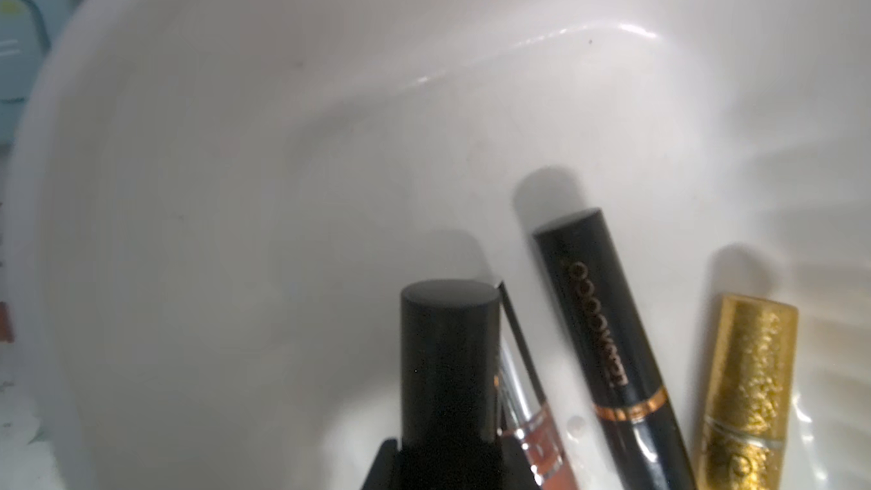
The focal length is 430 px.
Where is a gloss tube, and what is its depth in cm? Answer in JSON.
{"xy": [573, 240], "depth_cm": 10.6}
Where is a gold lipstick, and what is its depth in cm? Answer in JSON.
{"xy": [757, 325], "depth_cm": 11.1}
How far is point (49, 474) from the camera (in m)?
0.124
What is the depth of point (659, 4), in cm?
11.7
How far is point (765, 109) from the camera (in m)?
0.108
